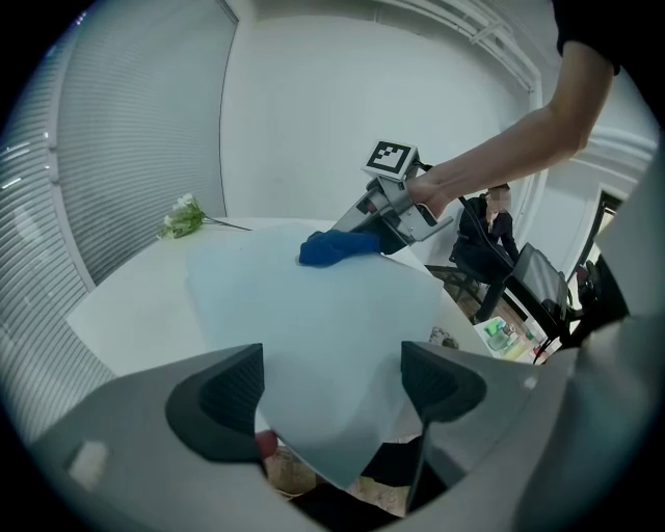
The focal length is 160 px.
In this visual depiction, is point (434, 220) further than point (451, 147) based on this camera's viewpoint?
No

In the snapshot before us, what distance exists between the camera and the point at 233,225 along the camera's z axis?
1.408 ft

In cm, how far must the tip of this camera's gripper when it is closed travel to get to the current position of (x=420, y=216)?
17.4

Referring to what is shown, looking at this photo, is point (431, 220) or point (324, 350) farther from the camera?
point (431, 220)

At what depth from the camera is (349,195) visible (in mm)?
1286

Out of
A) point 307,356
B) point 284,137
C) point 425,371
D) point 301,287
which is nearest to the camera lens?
point 425,371

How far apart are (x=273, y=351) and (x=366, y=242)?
18.3 cm

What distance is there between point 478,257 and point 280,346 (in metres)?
1.774

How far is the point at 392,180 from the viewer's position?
0.180 m

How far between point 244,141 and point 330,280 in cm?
140.8

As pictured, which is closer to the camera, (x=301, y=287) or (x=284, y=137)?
(x=301, y=287)

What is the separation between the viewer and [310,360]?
0.092 metres

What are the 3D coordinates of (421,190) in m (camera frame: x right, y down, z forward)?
(0.120, -0.103, 0.186)

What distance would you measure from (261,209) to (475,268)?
2049mm

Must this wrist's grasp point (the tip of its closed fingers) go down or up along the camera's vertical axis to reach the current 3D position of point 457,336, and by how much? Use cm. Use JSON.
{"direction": "down", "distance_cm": 5.0}

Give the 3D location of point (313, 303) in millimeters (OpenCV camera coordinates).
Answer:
(-16, 30, 121)

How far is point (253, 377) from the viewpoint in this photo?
0.210 ft

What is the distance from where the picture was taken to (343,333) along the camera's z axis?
10.6 cm

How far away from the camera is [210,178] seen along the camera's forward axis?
817 millimetres

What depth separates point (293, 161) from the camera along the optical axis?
1077 mm

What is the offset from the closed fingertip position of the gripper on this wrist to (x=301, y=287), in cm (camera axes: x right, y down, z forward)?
(-3.5, -3.5, 2.1)

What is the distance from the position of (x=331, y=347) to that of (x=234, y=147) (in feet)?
4.816

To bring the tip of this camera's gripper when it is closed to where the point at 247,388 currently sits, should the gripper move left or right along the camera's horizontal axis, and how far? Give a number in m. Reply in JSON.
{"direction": "left", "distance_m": 0.049}

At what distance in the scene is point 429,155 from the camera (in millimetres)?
1147

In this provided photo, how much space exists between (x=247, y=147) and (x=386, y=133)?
1113 mm

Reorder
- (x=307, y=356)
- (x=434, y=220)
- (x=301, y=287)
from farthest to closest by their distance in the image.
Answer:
1. (x=434, y=220)
2. (x=301, y=287)
3. (x=307, y=356)

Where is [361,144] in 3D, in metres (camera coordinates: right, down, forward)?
(0.225, -0.984, 1.075)
